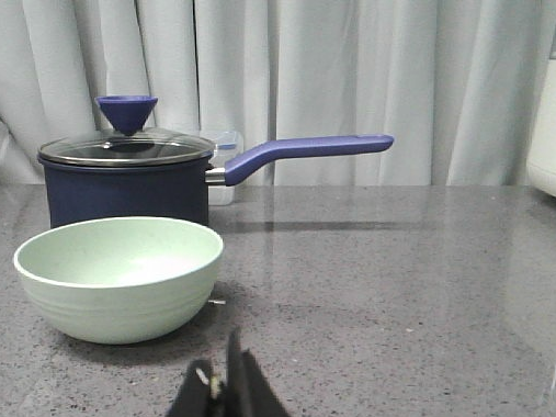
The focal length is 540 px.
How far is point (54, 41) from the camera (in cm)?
70.1
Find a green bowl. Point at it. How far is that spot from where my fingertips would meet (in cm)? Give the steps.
Where the fingertips would meet: pixel (224, 397), depth ≈ 11.7 cm
Green bowl: pixel (113, 296), depth ≈ 30.2 cm
Ahead = object depth - fingertip depth = 30.2 - 11.7 = 18.5 cm
Right of the fingertips ≈ -6.1 cm
Down from the fingertips ≈ -0.6 cm
Straight-line distance = sqrt(ahead^2 + right^2 + down^2) = sqrt(18.5^2 + (-6.1)^2 + (-0.6)^2) = 19.5 cm
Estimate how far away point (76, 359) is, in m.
0.334
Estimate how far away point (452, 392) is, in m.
0.288
